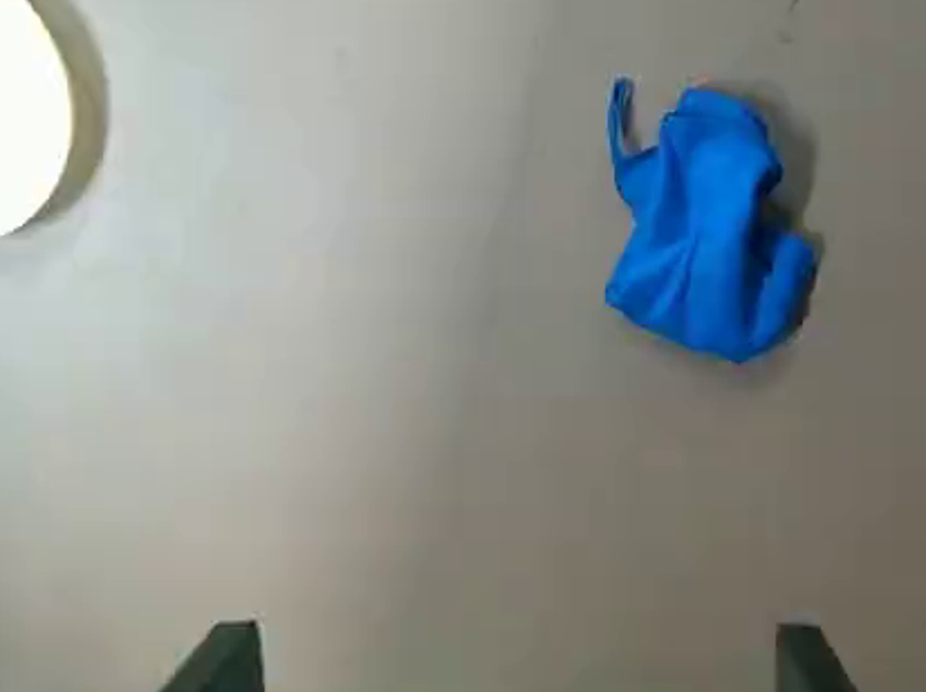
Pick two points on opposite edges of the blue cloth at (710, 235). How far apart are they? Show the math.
Actual size ≈ 15.2 cm
Edge pixels: (709, 352), (713, 90)
Size in the image = √((713 − 709)² + (352 − 90)²) = 262 px
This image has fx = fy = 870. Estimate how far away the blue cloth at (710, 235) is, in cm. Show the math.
Distance = focal length × actual size ÷ size in the image = 870 × 15.2 ÷ 262 = 50.5 cm
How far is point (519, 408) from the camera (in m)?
0.573
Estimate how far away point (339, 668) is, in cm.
63.4
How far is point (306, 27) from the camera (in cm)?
51.3
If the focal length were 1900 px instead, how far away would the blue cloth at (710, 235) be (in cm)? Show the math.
Distance = focal length × actual size ÷ size in the image = 1900 × 15.2 ÷ 262 = 110.2 cm
